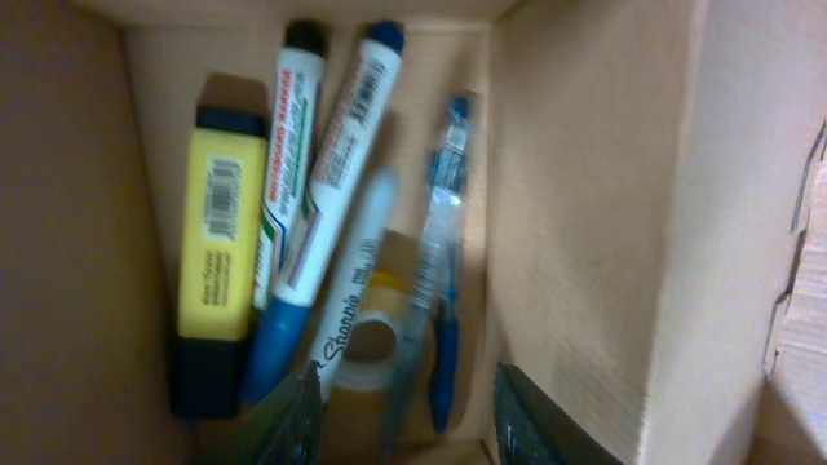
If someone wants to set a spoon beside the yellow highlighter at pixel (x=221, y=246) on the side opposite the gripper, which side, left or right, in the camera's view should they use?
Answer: left
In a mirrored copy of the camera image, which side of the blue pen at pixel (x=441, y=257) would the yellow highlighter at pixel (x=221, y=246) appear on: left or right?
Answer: right
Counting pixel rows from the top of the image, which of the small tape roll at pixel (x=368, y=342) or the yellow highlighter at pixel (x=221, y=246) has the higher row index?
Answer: the small tape roll
